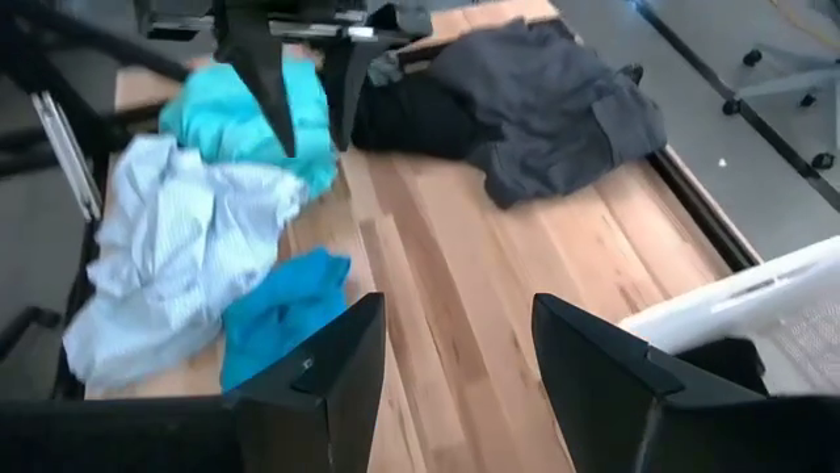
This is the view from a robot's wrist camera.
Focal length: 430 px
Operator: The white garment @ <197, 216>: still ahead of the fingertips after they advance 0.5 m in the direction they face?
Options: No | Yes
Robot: No
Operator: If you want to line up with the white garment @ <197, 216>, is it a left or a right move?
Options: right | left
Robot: left
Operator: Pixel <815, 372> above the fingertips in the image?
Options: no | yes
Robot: no
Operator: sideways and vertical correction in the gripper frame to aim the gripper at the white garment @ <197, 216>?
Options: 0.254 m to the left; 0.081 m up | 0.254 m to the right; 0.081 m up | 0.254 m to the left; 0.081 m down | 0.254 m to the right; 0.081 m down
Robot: 0.254 m to the left; 0.081 m down
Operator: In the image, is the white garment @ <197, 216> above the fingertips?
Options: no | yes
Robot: yes
